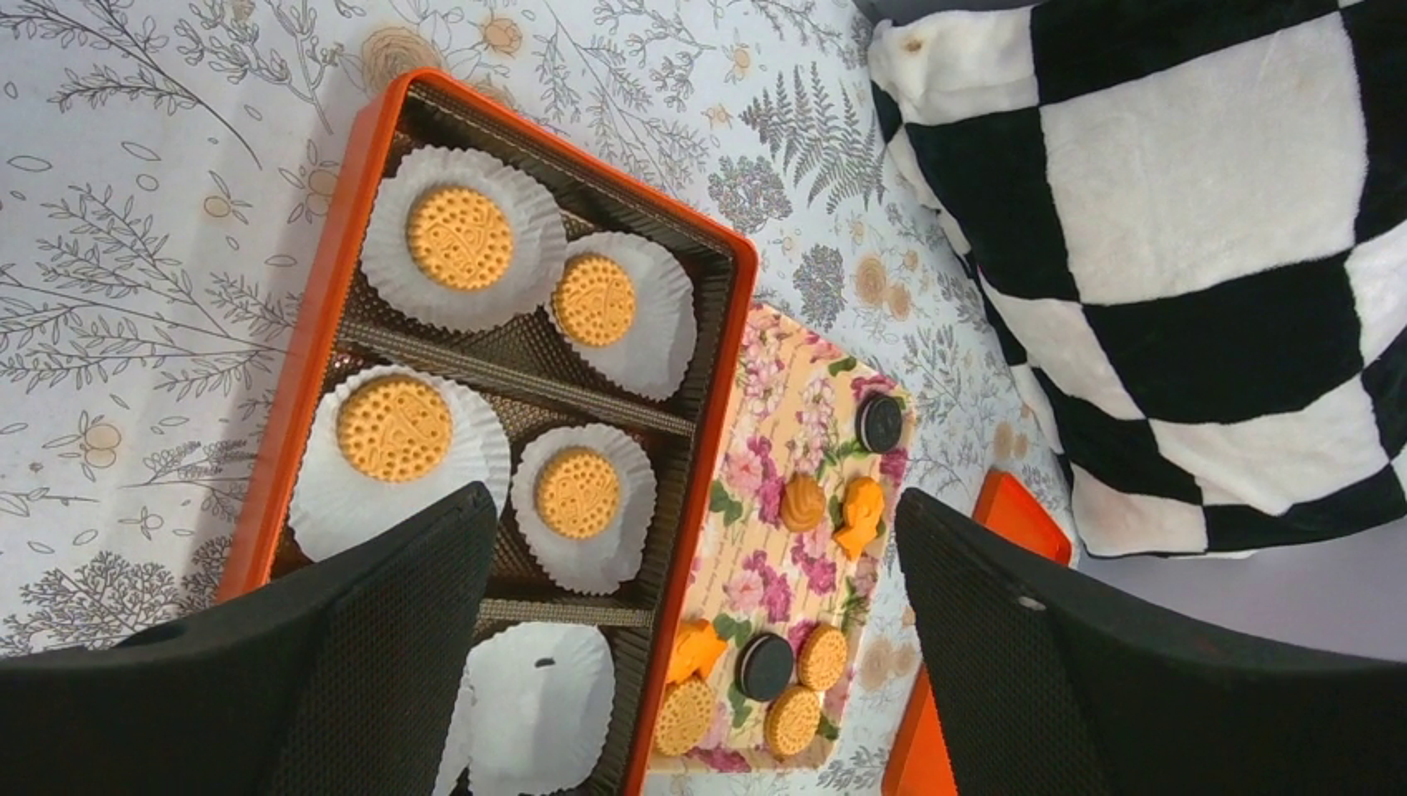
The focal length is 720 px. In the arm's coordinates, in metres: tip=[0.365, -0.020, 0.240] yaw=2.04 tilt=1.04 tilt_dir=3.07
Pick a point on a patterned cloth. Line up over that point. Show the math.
Patterned cloth: pixel (173, 145)
Going straight down, the gripper lands at: (376, 434)
Error right in the picture ≈ -0.069 m
Error up in the picture ≈ 0.114 m
Picture right, in the arm's axes = (cos(yaw), sin(yaw)) = (cos(2.04), sin(2.04)) = (-0.452, 0.892)
Picture up, in the arm's axes = (-sin(yaw), cos(yaw)) = (-0.892, -0.452)
Move = error right × picture right + error up × picture up = -0.069 × (-0.452, 0.892) + 0.114 × (-0.892, -0.452) = (-0.070, -0.113) m
Goal = tip + move = (0.365, -0.020) + (-0.070, -0.113) = (0.295, -0.133) m
Distance to move = √((-0.070)² + (-0.113)²) = 0.133 m
Lined up already (within 0.02 m)? 0.133 ≥ 0.02, so no
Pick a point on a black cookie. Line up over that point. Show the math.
Black cookie: pixel (769, 659)
Going straight down, the gripper lands at: (376, 434)
Error right in the picture ≈ 0.251 m
Error up in the picture ≈ -0.164 m
Picture right, in the arm's axes = (cos(yaw), sin(yaw)) = (cos(2.04), sin(2.04)) = (-0.452, 0.892)
Picture up, in the arm's axes = (-sin(yaw), cos(yaw)) = (-0.892, -0.452)
Move = error right × picture right + error up × picture up = 0.251 × (-0.452, 0.892) + (-0.164) × (-0.892, -0.452) = (0.033, 0.298) m
Goal = tip + move = (0.365, -0.020) + (0.033, 0.298) = (0.398, 0.278) m
Distance to move = √(0.033² + 0.298²) = 0.300 m
Lined up already (within 0.02 m)? 0.300 ≥ 0.02, so no
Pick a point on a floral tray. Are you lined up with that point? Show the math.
Floral tray: pixel (774, 579)
Going straight down, the gripper lands at: (376, 434)
Error right in the picture ≈ 0.265 m
Error up in the picture ≈ -0.114 m
Picture right, in the arm's axes = (cos(yaw), sin(yaw)) = (cos(2.04), sin(2.04)) = (-0.452, 0.892)
Picture up, in the arm's axes = (-sin(yaw), cos(yaw)) = (-0.892, -0.452)
Move = error right × picture right + error up × picture up = 0.265 × (-0.452, 0.892) + (-0.114) × (-0.892, -0.452) = (-0.018, 0.288) m
Goal = tip + move = (0.365, -0.020) + (-0.018, 0.288) = (0.347, 0.268) m
Distance to move = √((-0.018)² + 0.288²) = 0.289 m
Lined up (within 0.02 m)? 0.289 ≥ 0.02, so no
